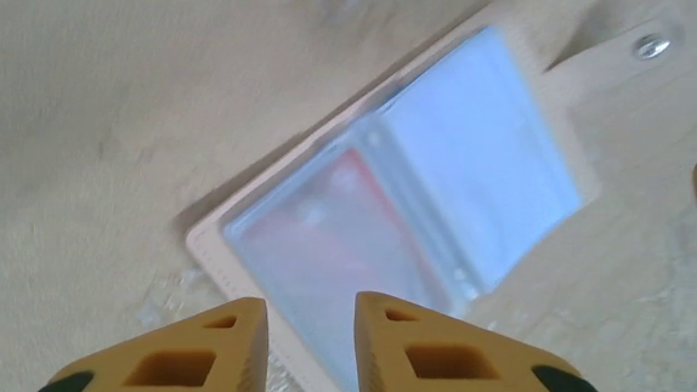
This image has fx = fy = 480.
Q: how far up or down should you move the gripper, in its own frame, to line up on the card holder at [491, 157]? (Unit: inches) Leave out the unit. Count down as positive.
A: 0.9
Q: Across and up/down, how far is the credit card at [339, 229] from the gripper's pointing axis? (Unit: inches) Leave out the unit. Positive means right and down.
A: 0.5, 1.6
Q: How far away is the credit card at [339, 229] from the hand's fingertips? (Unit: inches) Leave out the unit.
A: 3.7
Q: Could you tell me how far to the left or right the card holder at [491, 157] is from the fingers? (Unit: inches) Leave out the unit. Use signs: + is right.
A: 3.1
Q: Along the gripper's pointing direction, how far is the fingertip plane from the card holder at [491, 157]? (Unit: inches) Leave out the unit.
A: 4.3
